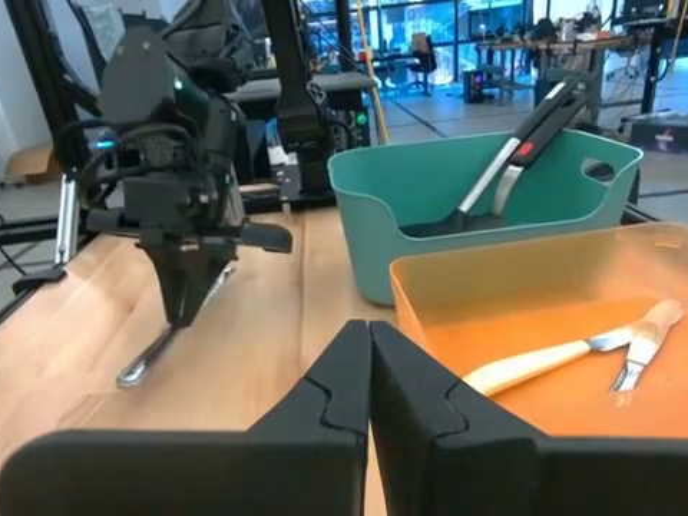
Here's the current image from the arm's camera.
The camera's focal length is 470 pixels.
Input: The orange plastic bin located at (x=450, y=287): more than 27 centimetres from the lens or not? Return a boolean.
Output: true
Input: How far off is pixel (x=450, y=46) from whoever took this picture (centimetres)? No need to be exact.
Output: around 504 centimetres
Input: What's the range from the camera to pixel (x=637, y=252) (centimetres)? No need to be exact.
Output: around 41 centimetres
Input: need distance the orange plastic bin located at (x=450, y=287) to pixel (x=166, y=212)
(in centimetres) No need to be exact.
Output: around 24 centimetres
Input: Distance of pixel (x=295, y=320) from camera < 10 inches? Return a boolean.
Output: false
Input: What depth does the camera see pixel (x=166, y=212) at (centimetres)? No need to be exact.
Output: around 35 centimetres
